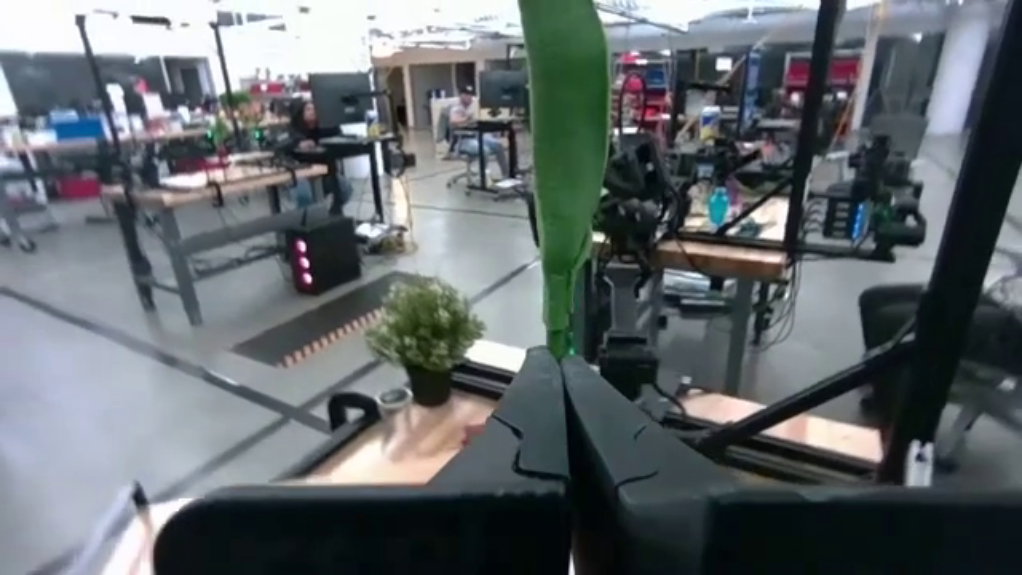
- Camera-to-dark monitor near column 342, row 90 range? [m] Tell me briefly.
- Roughly 4.32 meters.
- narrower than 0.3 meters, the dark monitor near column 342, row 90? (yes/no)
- No
